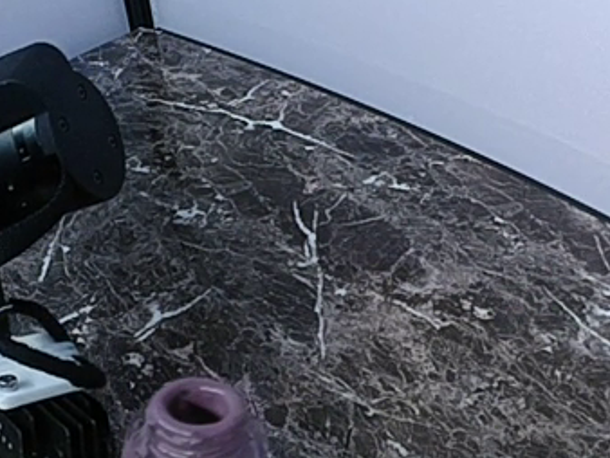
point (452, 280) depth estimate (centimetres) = 48
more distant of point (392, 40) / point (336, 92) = point (336, 92)
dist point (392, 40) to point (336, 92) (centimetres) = 12
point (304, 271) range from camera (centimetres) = 49
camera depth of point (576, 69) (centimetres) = 51
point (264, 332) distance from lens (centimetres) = 44
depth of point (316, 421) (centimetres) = 39
